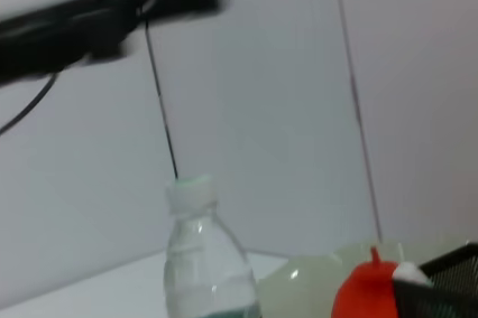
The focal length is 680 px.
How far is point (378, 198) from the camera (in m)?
0.71
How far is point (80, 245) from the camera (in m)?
0.95
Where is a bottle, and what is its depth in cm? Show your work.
Pixel: (210, 287)
Edges: (169, 312), (256, 296)
Span in the image = √((256 − 169)² + (312 − 296)²) = 88 px
Actual span ≈ 5.6 cm
Distance = focal length × actual span ÷ span in the image = 680 × 5.6 ÷ 88 = 43.3 cm
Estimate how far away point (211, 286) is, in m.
0.42
